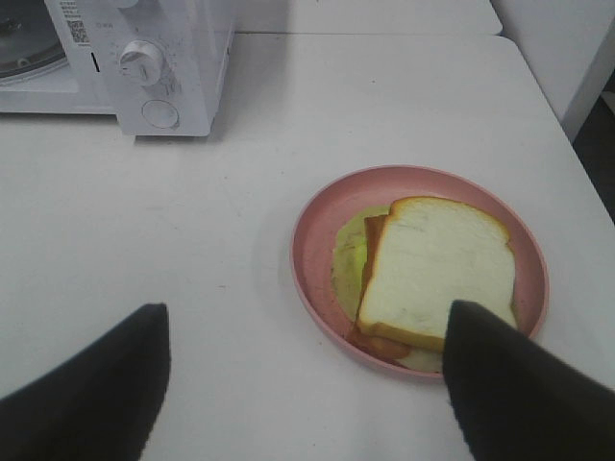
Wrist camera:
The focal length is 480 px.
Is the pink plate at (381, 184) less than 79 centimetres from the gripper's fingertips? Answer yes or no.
Yes.
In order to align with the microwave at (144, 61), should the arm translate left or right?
Left.
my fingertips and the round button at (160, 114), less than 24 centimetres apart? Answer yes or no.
No.
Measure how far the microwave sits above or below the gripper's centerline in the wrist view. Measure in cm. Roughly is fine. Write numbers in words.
Up four centimetres.
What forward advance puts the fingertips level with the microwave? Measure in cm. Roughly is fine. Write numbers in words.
Thirty-five centimetres.
